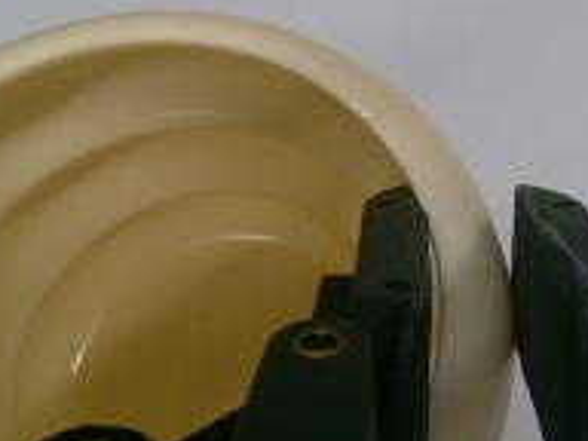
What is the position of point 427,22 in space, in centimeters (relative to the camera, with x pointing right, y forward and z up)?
(4.8, 23.4, 7.0)

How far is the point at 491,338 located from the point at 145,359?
101mm

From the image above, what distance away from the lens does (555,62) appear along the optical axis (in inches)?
8.80

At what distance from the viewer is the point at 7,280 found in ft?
0.516

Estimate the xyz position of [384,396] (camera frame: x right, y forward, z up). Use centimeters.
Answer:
(1.1, 7.8, -2.1)

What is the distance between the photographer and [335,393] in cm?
6.6

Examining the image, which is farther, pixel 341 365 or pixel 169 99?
pixel 169 99

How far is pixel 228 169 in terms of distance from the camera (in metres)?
0.159

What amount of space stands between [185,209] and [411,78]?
0.098 meters

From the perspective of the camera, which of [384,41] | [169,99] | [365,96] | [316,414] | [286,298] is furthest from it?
[384,41]

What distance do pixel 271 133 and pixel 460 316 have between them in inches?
2.44

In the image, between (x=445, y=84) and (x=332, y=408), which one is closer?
(x=332, y=408)

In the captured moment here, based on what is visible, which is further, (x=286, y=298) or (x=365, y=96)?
(x=286, y=298)

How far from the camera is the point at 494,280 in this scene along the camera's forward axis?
0.102 meters

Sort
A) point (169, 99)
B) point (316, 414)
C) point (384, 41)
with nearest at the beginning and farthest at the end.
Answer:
point (316, 414), point (169, 99), point (384, 41)

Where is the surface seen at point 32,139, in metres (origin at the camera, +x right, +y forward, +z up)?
(-0.051, 0.144, 0.016)

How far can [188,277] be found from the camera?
0.173 meters

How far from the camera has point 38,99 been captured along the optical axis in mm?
134

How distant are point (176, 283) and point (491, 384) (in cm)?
9.6

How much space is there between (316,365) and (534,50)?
19.2cm

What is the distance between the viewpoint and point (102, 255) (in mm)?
170

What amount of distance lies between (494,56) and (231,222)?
118 millimetres

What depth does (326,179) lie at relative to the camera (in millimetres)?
149
